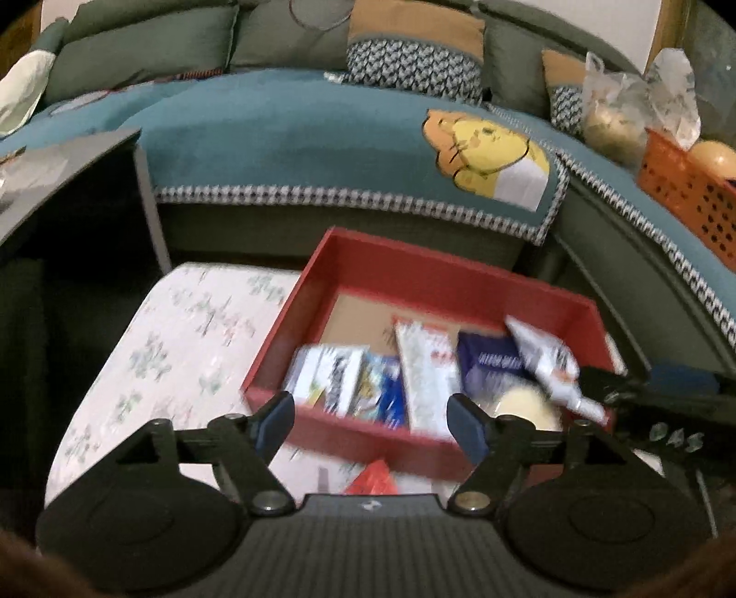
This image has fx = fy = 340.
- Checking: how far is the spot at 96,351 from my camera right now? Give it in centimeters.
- 41.4 centimeters
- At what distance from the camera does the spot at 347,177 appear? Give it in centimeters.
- 47.3 centimeters
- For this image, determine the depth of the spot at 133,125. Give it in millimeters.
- 377 millimeters
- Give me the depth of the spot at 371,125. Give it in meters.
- 0.437 meters
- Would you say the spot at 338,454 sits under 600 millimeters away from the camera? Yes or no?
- yes
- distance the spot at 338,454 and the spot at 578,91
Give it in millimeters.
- 971 millimeters
